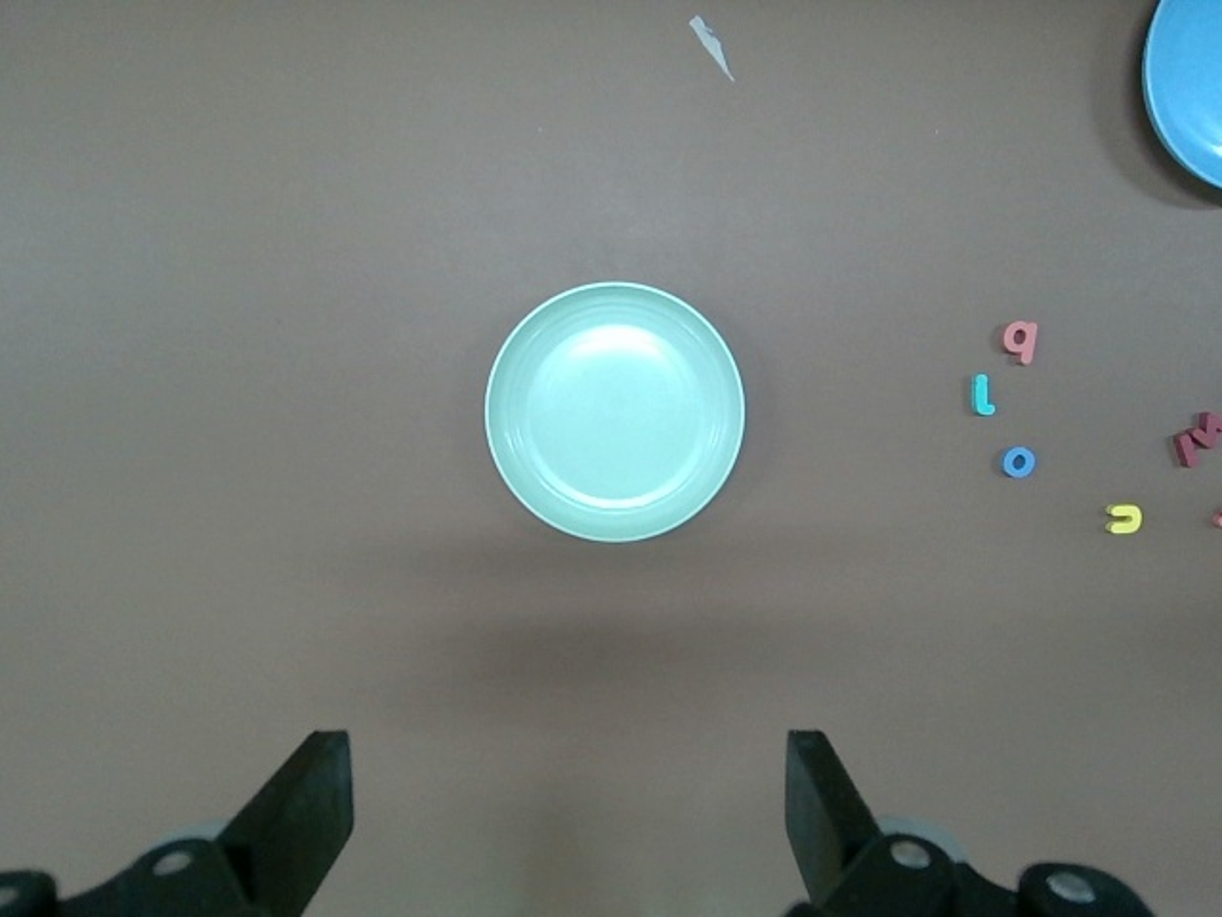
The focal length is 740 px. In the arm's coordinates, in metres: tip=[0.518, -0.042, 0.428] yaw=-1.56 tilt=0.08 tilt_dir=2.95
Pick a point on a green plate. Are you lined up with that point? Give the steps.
Green plate: pixel (613, 409)
Going straight down, the gripper lands at: (612, 456)
Gap right in the image ~ 0.001 m
Gap up in the image ~ 0.037 m
Image right, in the arm's axes = (cos(yaw), sin(yaw)) = (cos(-1.56), sin(-1.56)) = (0.011, -1.000)
Image up, in the arm's axes = (-sin(yaw), cos(yaw)) = (1.000, 0.011)
Move = gap right * image right + gap up * image up = 0.001 * (0.011, -1.000) + 0.037 * (1.000, 0.011) = (0.037, -0.001) m
New position = tip + move = (0.518, -0.042) + (0.037, -0.001) = (0.555, -0.043) m
Distance to move = sqrt(0.037**2 + (-0.001)**2) = 0.037 m
Lined up (within 0.02 m)? 0.037 >= 0.02, so no
